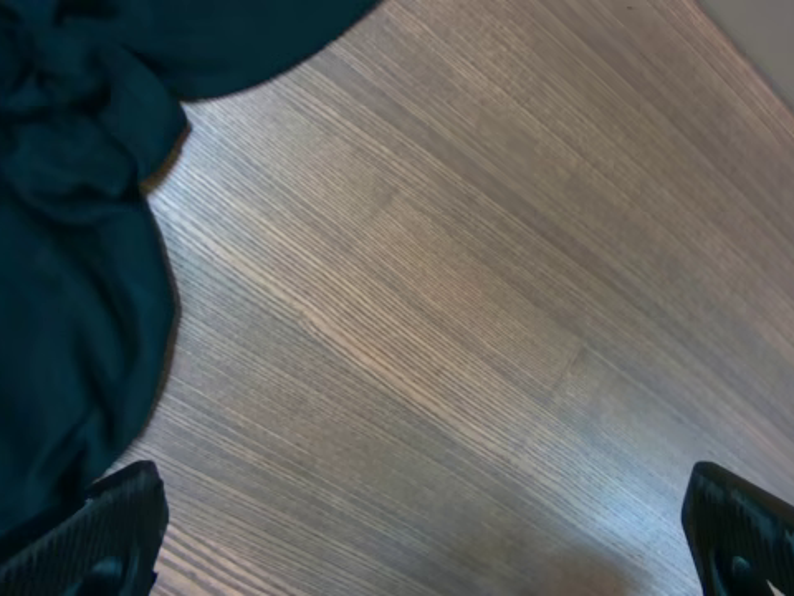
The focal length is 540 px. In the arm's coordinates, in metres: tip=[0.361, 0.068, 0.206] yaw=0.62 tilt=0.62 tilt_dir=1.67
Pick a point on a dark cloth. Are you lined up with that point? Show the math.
Dark cloth: at (43, 81)
Where the gripper would land if it went straight down: (296, 384)
Offset right in the image ~ -0.121 m
Offset up in the image ~ 0.143 m
Image right, in the arm's axes = (cos(yaw), sin(yaw)) = (cos(0.62), sin(0.62)) = (0.814, 0.581)
Image up, in the arm's axes = (-sin(yaw), cos(yaw)) = (-0.581, 0.814)
Move = offset right * image right + offset up * image up = -0.121 * (0.814, 0.581) + 0.143 * (-0.581, 0.814) = (-0.182, 0.046) m
Goal = tip + move = (0.361, 0.068) + (-0.182, 0.046) = (0.179, 0.114) m
Length of the move = sqrt((-0.182)**2 + 0.046**2) = 0.188 m
Lined up (within 0.02 m)? 0.188 >= 0.02, so no
